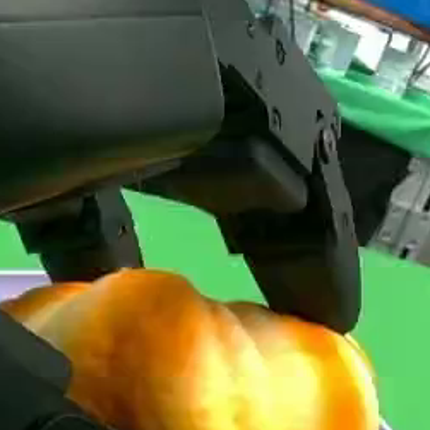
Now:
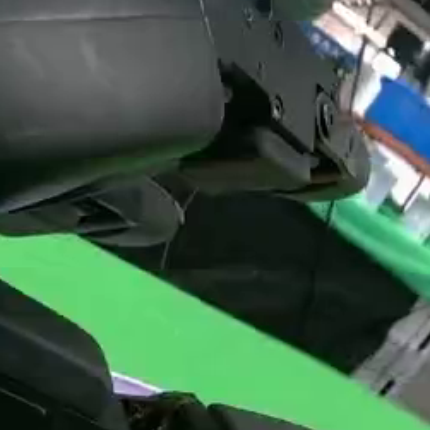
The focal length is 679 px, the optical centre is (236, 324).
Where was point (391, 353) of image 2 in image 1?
[397, 221]
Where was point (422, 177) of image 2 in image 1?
[389, 34]
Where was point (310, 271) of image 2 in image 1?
hidden
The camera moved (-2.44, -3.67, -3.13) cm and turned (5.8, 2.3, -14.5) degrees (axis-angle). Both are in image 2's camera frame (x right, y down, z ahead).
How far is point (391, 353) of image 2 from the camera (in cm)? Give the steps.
Match in image 1: (397, 221)
Lens distortion: small
With the camera's turn undone = (397, 221) rotated by (-5.8, -2.3, 14.5) degrees = (379, 330)
Shift in y = 330 − 353 = -23 px
Pixels from centre = 330 − 324 = 6 px
Depth = (focal length × move down − pixels from centre × move ahead) ÷ shift = (679 × (-3.67) − 6 × (-3.13)) ÷ (-23) = (-2491.93 − (-18.78)) ÷ (-23) = -2473.15 ÷ (-23) = 107.5 cm
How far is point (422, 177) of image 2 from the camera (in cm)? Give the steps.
Match in image 1: (389, 34)
Lens distortion: too large to triangulate
Depth by eye ≈ 106.4 cm
